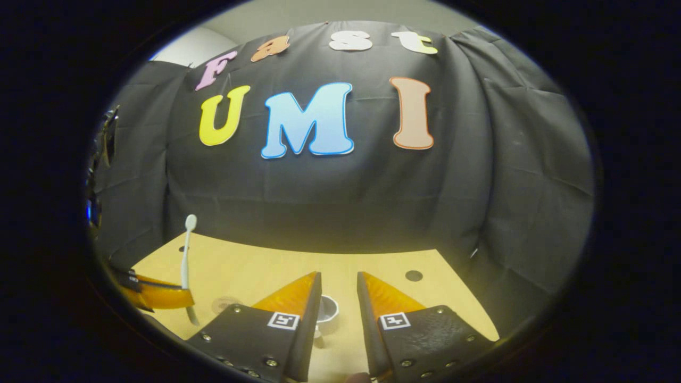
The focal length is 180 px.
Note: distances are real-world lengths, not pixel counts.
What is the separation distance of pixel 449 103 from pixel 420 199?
0.46 metres

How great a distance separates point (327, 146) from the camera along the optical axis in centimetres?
54.4

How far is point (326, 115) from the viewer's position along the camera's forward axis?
527mm

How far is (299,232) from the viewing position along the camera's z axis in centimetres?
62.2

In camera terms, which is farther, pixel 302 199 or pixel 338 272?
pixel 302 199

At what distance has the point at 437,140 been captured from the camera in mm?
514

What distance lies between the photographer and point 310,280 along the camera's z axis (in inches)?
4.88

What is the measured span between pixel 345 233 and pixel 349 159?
11.56 inches

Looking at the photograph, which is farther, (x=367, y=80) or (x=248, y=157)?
(x=248, y=157)

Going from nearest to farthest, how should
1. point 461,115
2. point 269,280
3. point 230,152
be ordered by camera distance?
1. point 269,280
2. point 461,115
3. point 230,152

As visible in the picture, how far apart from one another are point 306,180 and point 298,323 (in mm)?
542

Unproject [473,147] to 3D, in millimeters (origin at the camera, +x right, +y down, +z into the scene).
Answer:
(507, -214, 491)

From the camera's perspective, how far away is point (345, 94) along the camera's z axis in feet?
1.66

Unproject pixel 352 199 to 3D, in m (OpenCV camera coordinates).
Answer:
(0.037, 0.012, 0.581)

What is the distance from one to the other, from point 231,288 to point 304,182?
46.1 centimetres

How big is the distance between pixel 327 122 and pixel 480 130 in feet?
1.99

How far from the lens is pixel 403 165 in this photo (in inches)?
21.44

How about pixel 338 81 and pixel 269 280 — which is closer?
pixel 269 280

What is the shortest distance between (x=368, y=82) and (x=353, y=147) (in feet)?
0.98

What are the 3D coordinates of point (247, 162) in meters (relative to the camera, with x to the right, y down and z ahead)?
(-0.365, -0.148, 0.586)

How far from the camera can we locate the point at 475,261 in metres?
0.52

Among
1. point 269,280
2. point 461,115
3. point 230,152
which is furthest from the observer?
point 230,152

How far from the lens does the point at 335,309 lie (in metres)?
0.24
